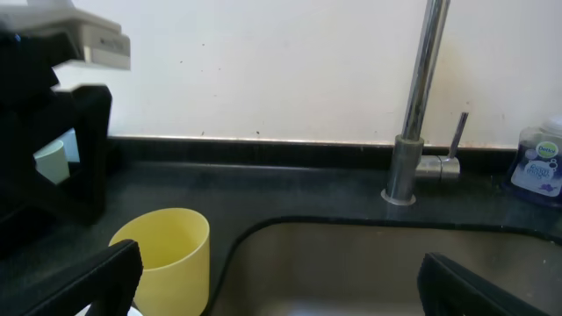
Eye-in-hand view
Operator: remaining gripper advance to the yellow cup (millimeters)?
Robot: Roughly 129mm
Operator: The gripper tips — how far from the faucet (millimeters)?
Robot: Roughly 347mm
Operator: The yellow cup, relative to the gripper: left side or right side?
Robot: Left
